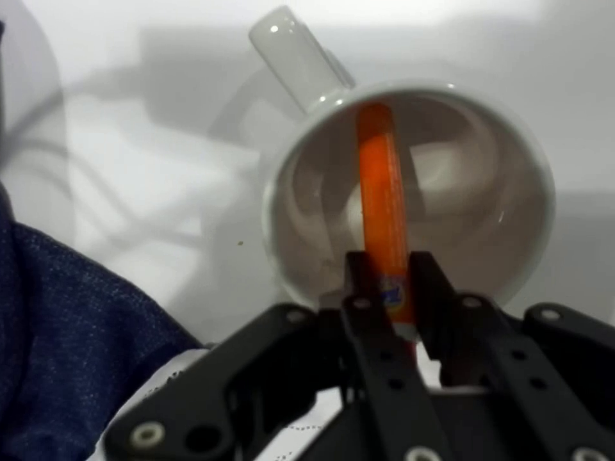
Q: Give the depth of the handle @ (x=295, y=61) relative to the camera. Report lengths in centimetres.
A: About 15.1 centimetres from the camera.
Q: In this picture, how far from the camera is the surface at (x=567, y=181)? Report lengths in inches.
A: 9.4 inches or so.
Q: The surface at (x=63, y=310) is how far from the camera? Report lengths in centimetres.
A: The depth is 27.5 centimetres.
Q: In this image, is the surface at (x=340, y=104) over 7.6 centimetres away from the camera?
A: yep
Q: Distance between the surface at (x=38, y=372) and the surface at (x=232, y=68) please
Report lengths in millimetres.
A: Roughly 232 millimetres.
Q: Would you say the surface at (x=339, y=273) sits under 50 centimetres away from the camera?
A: yep
